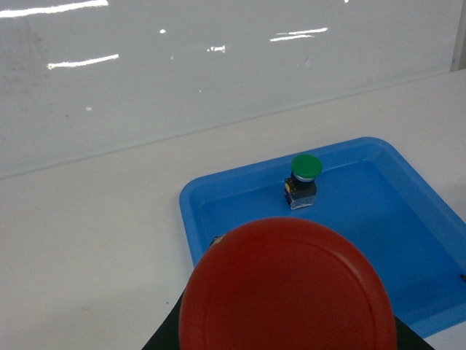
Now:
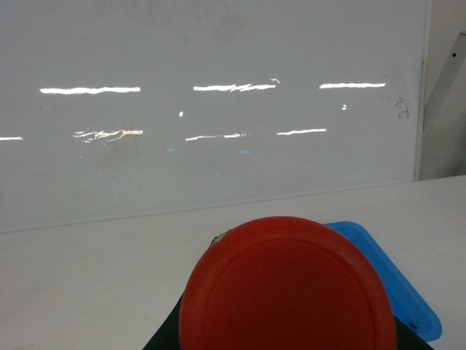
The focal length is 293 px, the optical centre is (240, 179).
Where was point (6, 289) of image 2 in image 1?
out of view
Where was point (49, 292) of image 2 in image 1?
out of view
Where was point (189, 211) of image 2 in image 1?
[147, 145]
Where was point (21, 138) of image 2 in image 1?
out of view
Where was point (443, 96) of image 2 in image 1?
out of view
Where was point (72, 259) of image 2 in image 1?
out of view
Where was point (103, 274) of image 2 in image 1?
[27, 250]
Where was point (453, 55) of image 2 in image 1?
out of view
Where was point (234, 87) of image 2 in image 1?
out of view
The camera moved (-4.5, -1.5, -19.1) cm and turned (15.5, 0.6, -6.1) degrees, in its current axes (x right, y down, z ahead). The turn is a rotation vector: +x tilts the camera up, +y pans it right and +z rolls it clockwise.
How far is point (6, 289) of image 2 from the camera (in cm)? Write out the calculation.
Match in image 1: out of view, so can't triangulate
Depth by eye ≈ 49.5 cm
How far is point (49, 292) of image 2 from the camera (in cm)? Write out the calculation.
Match in image 1: out of view, so can't triangulate
Depth by eye ≈ 49.8 cm
